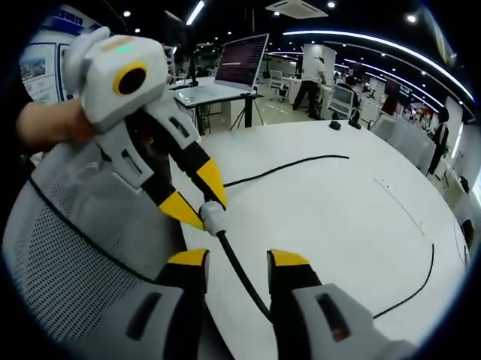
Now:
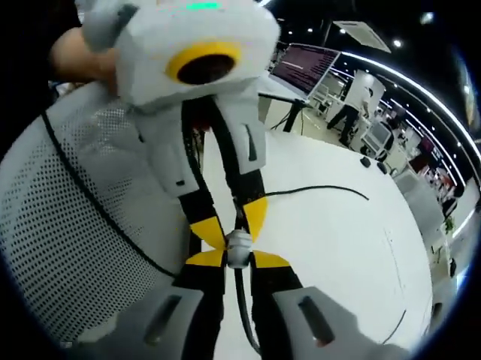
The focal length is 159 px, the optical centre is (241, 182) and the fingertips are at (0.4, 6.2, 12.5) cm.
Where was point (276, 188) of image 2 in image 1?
[245, 176]
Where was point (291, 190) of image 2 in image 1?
[261, 174]
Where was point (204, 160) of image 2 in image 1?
[172, 174]
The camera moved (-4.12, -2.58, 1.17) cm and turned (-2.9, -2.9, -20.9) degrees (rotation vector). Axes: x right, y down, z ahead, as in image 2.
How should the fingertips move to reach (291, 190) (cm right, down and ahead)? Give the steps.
Same point in image 1: (261, 174)
Lens distortion: small
With the camera's turn undone = (261, 174) rotated by (2.9, 2.9, 20.9) degrees = (272, 175)
Parallax in x = 272 - 291 = -19 px
Pixels from centre = 272 - 241 = 31 px
Depth = (focal length * move right - pixels from centre * move ahead) / parallax = (159 * (-4.12) - 31 * 1.17) / (-19) = (-655.08 - 36.27) / (-19) = -691.35 / (-19) = 36.4 cm
Right of the camera: about 11.9 cm
Down from the camera: about 1.9 cm
Offset = (right, down, depth) - fingertips = (11.9, 1.9, 36.4) - (0.4, 6.2, 12.5) = (11.5, -4.3, 23.9) cm
Would the fingertips close on that exact spot? no
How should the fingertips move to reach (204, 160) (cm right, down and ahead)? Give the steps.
Same point in image 1: (172, 174)
Lens distortion: too large to triangulate
Depth by eye: about 35.5 cm
Right of the camera = (x - centre x) * depth / focal length = (204 - 241) * 35.5 / 159 = -8.3 cm
Down from the camera = (y - centre y) * depth / focal length = (160 - 182) * 35.5 / 159 = -4.9 cm
Offset = (right, down, depth) - fingertips = (-8.3, -4.9, 35.5) - (0.4, 6.2, 12.5) = (-8.7, -11.1, 23.0) cm
Would the fingertips close on that exact spot? no
